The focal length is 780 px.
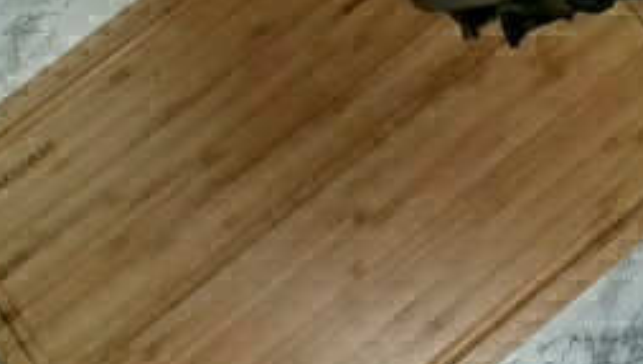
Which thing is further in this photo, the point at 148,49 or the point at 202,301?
the point at 148,49

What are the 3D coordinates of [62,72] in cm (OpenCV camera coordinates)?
(-15.5, -6.5, 47.6)

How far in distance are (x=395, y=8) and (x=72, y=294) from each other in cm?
24.8

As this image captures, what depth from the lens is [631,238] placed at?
443 millimetres

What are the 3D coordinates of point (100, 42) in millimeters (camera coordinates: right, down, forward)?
(-133, -84, 478)

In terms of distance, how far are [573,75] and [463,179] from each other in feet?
0.295

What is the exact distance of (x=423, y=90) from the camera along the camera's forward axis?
454 mm

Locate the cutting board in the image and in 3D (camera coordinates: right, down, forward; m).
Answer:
(313, 217), at (-0.004, 0.020, 0.445)

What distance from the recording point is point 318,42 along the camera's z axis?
0.464m

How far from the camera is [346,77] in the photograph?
458 millimetres

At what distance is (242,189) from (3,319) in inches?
5.95

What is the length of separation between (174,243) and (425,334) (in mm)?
150

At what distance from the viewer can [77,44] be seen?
48.1 cm

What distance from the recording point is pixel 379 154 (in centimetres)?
44.9

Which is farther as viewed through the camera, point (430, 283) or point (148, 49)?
point (148, 49)

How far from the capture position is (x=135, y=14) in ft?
1.576

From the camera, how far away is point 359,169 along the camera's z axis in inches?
17.64
